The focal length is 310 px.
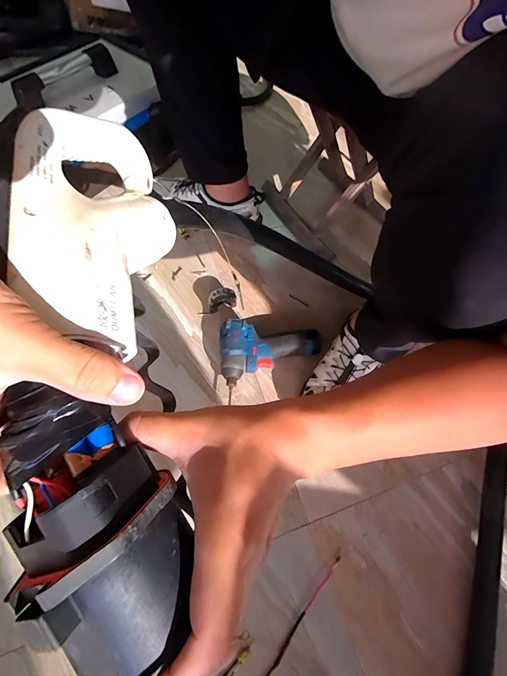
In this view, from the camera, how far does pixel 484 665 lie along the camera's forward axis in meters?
0.431

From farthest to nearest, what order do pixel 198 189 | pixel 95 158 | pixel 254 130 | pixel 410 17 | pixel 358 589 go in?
pixel 254 130 > pixel 198 189 > pixel 358 589 > pixel 95 158 > pixel 410 17

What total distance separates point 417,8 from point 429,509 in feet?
2.057

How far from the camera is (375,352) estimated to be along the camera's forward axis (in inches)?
16.03

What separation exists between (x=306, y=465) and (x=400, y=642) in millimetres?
455

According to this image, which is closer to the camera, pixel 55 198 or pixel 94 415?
pixel 94 415

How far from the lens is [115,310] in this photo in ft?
0.605

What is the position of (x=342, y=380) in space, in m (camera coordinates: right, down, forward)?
(0.153, 0.072, 0.527)

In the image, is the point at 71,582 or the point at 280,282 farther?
the point at 280,282

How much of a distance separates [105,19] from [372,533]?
1.662 m

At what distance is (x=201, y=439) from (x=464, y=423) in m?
0.187

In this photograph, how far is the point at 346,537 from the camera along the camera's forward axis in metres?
0.500

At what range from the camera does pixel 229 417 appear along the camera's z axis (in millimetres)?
189

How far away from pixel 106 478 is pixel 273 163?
1.020 meters

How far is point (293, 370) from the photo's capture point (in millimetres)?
608

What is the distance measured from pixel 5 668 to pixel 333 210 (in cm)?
93.3

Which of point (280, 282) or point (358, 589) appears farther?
point (280, 282)

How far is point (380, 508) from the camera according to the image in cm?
51.5

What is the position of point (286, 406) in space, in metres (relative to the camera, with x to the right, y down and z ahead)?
(0.022, 0.046, 0.207)

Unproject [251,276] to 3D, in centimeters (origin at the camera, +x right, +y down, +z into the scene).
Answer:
(-0.5, -13.9, 69.2)

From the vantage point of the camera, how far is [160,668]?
0.123 m

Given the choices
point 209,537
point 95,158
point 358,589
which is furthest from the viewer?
point 358,589

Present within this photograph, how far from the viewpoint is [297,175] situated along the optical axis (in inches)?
29.11
